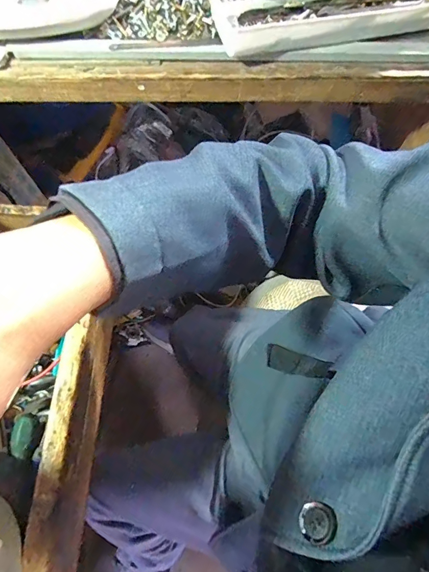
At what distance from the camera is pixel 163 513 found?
54.7cm

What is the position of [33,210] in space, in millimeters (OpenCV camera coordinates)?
(-198, -83, 403)

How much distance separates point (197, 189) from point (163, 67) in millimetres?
221

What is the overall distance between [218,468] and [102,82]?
0.493 m

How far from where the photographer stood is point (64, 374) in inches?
13.88

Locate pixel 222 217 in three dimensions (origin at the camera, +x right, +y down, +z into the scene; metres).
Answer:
(0.004, -0.040, 0.220)

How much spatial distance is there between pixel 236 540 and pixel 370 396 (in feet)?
1.157

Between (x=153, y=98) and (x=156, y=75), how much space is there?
0.088ft

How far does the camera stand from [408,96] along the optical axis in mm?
375

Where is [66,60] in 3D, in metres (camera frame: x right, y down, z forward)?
(-0.146, -0.224, 0.352)

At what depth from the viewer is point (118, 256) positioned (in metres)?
0.175

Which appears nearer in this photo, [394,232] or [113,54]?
[394,232]

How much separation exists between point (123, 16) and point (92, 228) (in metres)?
0.306

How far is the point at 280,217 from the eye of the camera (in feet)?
0.853

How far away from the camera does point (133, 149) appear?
68.9 cm

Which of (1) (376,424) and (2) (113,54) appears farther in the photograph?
(2) (113,54)

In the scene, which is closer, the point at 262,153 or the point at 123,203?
the point at 123,203

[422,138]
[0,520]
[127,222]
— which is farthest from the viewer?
[422,138]

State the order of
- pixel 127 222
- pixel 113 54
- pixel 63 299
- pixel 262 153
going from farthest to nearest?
pixel 113 54 → pixel 262 153 → pixel 127 222 → pixel 63 299

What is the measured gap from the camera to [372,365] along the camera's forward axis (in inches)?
9.04

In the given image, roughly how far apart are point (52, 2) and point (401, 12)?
12.98 inches

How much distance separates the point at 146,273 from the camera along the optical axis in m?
0.187

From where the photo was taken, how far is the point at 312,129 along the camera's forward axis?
0.667 m
